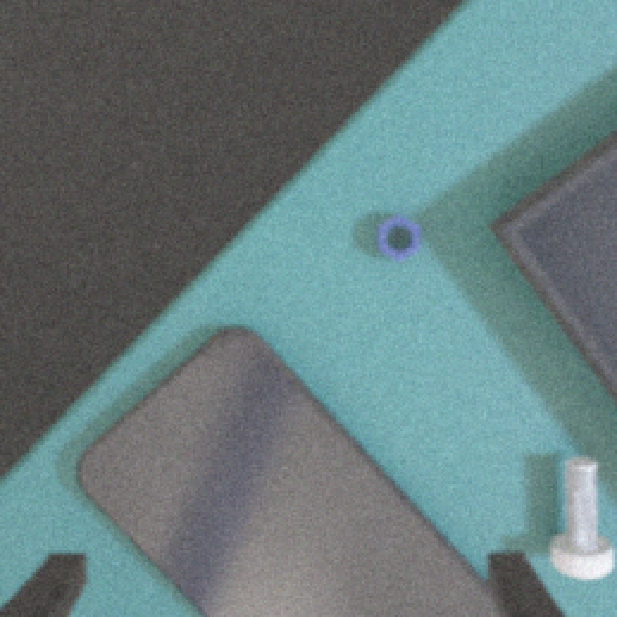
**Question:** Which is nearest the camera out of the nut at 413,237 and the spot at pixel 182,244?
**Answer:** the nut at 413,237

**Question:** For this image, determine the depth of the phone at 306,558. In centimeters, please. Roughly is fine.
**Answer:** about 28cm

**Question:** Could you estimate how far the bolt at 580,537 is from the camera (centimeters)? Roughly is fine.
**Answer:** about 28cm

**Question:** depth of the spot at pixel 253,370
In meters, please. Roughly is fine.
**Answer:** about 0.27m

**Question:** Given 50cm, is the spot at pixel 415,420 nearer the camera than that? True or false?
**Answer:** true

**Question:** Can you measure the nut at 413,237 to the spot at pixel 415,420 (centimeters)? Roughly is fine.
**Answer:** about 6cm

